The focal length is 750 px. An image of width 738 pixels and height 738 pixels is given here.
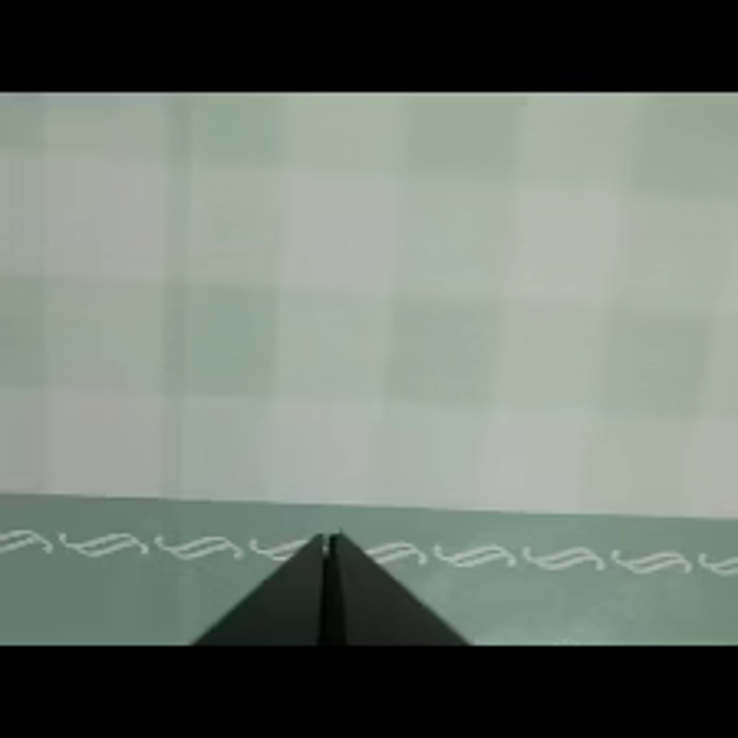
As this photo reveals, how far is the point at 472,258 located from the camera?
0.987 feet

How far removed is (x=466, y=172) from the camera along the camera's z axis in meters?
0.292

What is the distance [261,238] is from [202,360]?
54 millimetres

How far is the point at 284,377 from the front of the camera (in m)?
0.308

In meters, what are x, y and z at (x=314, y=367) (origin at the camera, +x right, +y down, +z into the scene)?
(-0.002, -0.017, 0.308)

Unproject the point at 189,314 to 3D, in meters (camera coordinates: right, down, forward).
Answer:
(-0.052, -0.038, 0.299)

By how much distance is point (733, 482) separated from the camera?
33.2cm

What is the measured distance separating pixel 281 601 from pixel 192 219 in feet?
0.603

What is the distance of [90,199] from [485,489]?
0.653 ft

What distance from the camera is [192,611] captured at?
1.089ft

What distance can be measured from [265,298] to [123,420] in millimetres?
76

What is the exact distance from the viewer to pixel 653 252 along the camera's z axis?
1.002ft

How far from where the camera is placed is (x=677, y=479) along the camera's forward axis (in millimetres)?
330

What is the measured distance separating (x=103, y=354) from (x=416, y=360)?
12.6 centimetres

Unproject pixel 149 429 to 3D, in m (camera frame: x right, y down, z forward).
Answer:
(-0.070, 0.008, 0.310)

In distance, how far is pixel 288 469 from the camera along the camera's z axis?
0.319 m

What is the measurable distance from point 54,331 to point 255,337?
7.9 cm

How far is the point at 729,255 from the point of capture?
1.010 feet
